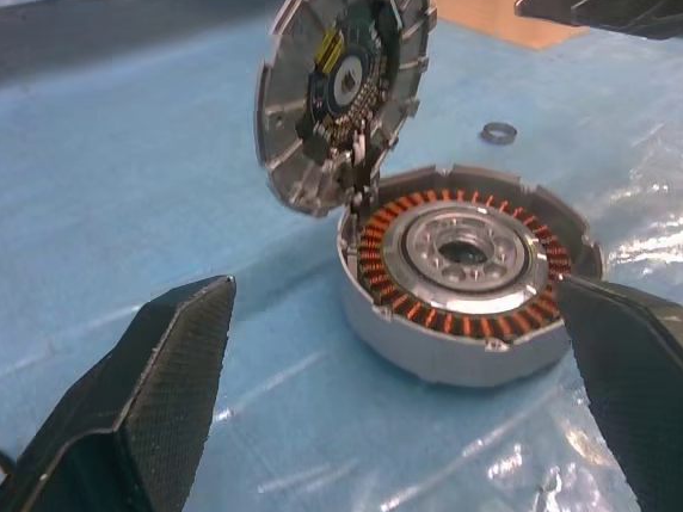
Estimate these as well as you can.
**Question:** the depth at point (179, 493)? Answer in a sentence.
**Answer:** The depth is 7.5 cm.

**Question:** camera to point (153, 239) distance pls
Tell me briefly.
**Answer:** 21.2 cm, roughly.

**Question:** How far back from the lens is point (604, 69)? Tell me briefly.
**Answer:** 35.3 cm from the camera.

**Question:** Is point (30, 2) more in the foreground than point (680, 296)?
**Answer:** No.

